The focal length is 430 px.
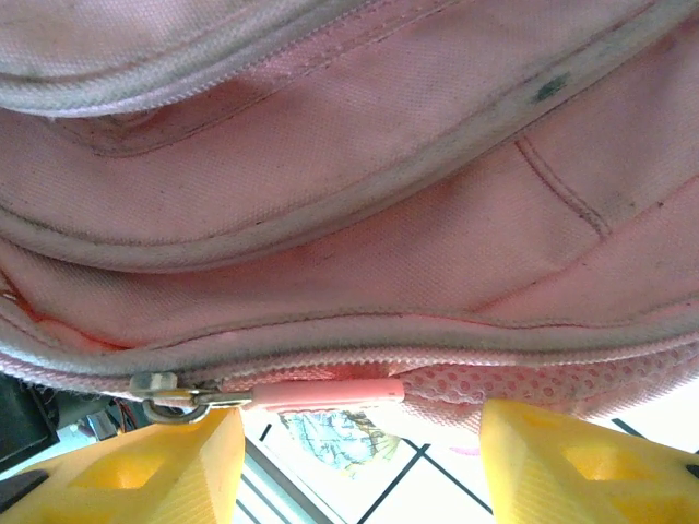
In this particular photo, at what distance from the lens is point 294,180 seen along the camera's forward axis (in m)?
0.09

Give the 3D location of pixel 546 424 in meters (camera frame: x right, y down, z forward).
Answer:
(0.035, 0.028, 0.076)

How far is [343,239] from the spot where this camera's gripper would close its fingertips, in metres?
0.04

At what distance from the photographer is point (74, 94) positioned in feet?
0.24

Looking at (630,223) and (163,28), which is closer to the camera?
(163,28)

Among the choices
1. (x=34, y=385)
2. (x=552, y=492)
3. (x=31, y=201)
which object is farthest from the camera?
(x=34, y=385)

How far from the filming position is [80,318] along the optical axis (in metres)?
0.08

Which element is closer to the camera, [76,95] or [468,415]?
[76,95]

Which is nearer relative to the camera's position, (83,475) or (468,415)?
(83,475)

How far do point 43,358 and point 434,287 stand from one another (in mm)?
75

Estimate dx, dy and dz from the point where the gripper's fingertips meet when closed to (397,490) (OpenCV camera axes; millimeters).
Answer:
(32, 123, 208)

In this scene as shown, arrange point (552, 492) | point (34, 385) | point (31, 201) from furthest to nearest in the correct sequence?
point (34, 385) > point (31, 201) > point (552, 492)

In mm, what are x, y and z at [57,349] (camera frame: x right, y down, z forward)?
(-52, 15, 76)

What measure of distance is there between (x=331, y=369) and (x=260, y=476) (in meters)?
0.33

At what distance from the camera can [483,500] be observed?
0.27 m

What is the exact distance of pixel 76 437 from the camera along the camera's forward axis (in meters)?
0.45

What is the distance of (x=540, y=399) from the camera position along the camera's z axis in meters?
0.09

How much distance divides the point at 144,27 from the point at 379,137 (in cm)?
4.7

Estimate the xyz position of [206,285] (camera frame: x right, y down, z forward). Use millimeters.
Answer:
(-30, 4, 90)

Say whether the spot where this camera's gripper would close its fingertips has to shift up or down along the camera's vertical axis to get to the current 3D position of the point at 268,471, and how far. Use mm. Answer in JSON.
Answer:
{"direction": "down", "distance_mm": 137}

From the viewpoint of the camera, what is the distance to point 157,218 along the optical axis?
0.09 meters

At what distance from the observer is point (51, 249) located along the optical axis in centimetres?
8.4

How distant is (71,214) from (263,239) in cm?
3.9

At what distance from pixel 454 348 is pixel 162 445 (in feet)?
0.18

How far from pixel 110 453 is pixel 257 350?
28 mm

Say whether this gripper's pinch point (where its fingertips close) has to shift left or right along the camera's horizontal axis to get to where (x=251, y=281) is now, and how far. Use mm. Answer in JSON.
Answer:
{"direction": "left", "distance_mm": 23}

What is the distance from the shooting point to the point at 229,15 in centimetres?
7.2
